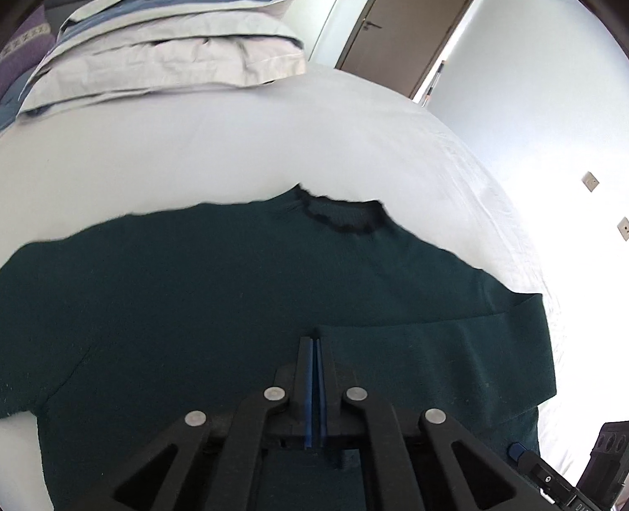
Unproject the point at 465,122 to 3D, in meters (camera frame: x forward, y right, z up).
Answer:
(1.686, 1.293, 1.174)

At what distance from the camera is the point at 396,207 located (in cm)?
32.8

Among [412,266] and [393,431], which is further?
[412,266]

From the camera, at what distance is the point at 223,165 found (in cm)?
26.8

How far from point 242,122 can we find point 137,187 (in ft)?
0.667

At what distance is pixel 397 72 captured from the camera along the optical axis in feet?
6.689

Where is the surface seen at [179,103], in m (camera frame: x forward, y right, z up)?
(0.346, -0.236, 0.276)

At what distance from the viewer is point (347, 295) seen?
0.201 meters

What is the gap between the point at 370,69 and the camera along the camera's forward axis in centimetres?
204.4

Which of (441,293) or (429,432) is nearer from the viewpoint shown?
(429,432)

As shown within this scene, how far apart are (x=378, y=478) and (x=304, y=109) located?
543mm

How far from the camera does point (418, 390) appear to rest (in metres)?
0.167

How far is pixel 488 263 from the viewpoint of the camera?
339 mm

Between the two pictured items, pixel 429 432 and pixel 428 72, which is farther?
pixel 428 72

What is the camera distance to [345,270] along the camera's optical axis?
0.713 ft

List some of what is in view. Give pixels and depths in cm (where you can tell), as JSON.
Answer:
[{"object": "white bed sheet", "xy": [236, 146], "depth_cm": 30.0}, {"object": "stacked bedding", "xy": [165, 59]}]

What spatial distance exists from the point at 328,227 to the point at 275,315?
110 millimetres

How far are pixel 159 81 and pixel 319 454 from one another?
1.966 ft
